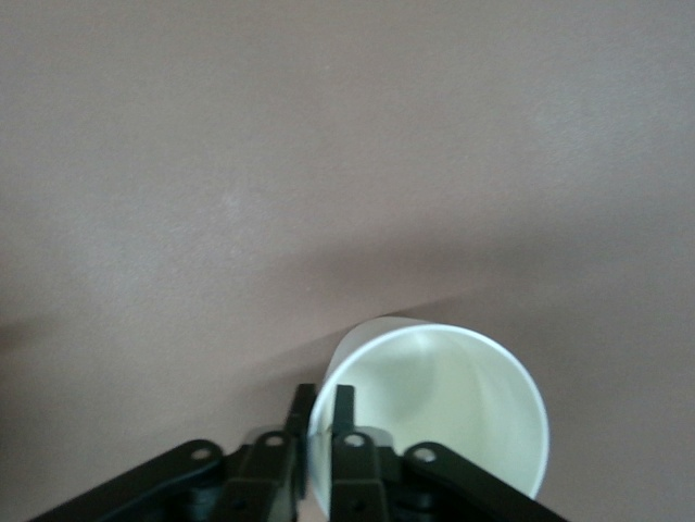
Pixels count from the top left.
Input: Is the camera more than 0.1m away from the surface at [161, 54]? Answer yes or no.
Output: yes
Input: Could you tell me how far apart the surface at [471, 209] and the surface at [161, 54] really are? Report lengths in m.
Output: about 0.172m
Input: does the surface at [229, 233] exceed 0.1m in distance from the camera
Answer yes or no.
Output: yes
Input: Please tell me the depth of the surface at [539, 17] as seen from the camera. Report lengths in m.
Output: about 0.213m
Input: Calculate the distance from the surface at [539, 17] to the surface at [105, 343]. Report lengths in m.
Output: about 0.273m
